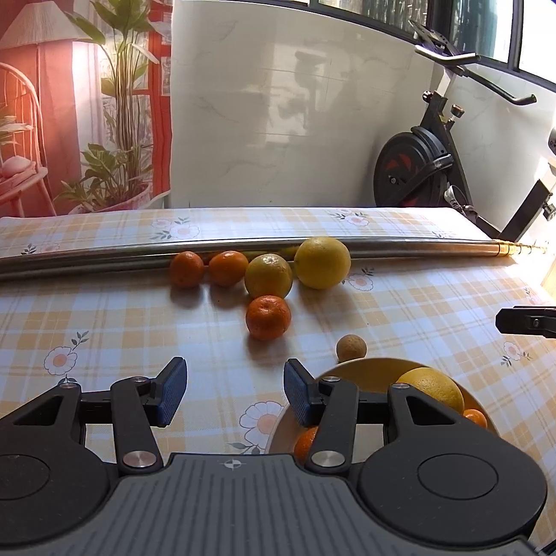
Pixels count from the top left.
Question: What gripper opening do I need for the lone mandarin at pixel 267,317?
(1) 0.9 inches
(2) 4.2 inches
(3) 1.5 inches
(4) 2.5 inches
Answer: 3

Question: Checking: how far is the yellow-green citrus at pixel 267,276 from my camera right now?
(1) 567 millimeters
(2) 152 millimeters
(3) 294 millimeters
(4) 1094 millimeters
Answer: 3

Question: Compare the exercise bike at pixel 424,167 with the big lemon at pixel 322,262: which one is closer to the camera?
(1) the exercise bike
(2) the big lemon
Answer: 2

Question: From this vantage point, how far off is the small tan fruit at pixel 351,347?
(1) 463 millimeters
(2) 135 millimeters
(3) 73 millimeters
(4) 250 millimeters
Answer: 4

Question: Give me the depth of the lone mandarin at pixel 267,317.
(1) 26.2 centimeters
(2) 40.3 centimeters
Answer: 1

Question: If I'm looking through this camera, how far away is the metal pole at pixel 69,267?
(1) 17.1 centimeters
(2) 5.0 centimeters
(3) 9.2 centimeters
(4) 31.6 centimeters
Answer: 4

